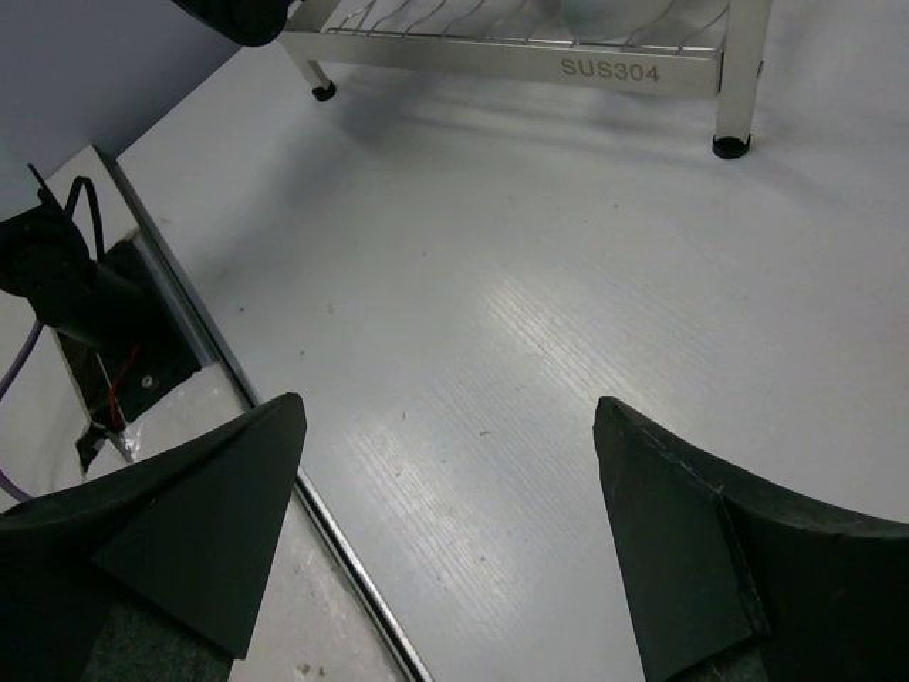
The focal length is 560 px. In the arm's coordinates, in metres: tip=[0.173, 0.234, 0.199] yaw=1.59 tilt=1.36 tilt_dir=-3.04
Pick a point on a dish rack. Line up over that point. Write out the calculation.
Dish rack: pixel (702, 50)
Spot straight below the gripper: (576, 519)
Error right in the picture ≈ 0.108 m
Error up in the picture ≈ 0.248 m
Picture right, in the arm's axes = (cos(yaw), sin(yaw)) = (cos(1.59), sin(1.59)) = (-0.019, 1.000)
Picture up, in the arm's axes = (-sin(yaw), cos(yaw)) = (-1.000, -0.019)
Move = error right × picture right + error up × picture up = 0.108 × (-0.019, 1.000) + 0.248 × (-1.000, -0.019) = (-0.250, 0.103) m
New position = tip + move = (0.173, 0.234) + (-0.250, 0.103) = (-0.077, 0.337) m
Length of the move = √((-0.250)² + 0.103²) = 0.270 m
Lined up before moving (within 0.02 m)? 0.270 ≥ 0.02, so no
